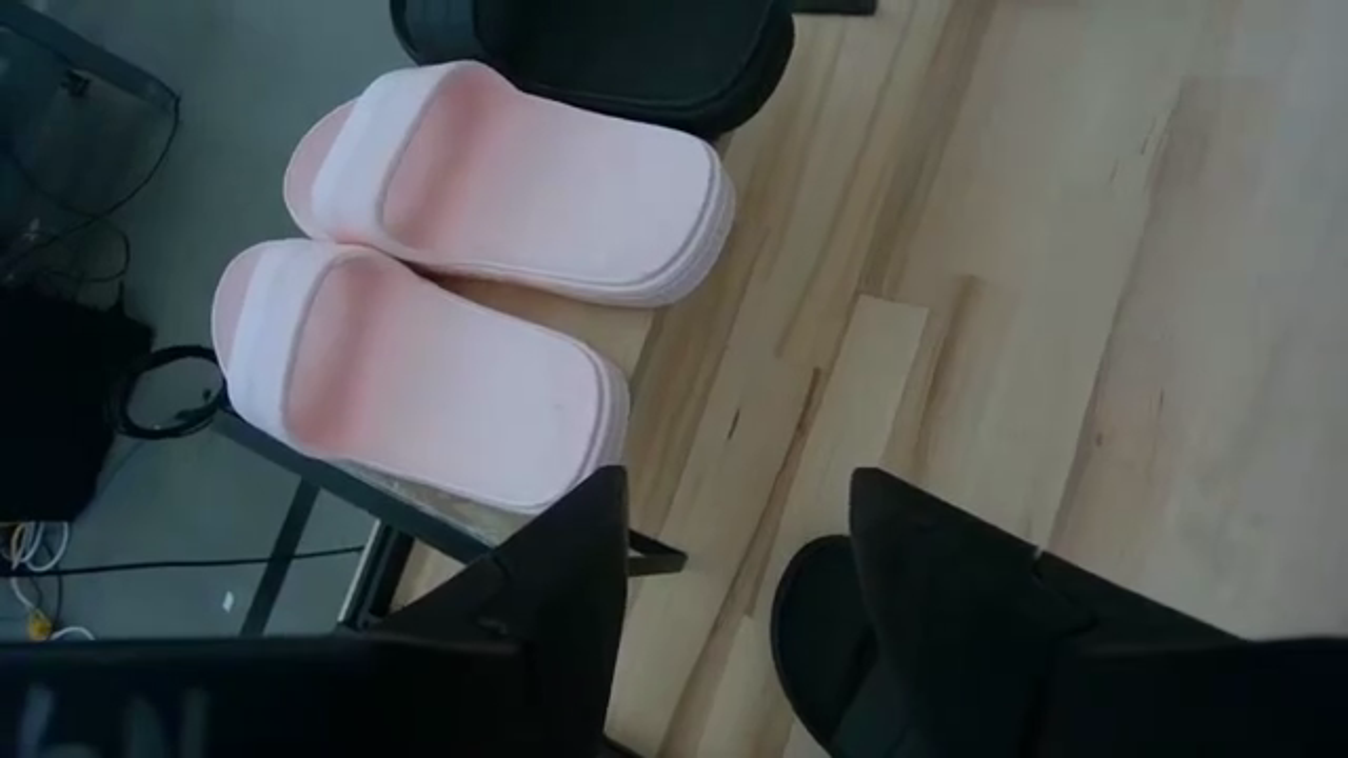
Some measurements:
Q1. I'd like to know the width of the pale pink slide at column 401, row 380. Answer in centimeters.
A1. Close to 8.3 cm.

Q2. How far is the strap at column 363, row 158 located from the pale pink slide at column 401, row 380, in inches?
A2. Approximately 3.9 in.

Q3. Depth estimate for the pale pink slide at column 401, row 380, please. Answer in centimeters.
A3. About 30.0 cm from the camera.

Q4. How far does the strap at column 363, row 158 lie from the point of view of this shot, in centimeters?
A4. Roughly 29.6 cm from the viewpoint.

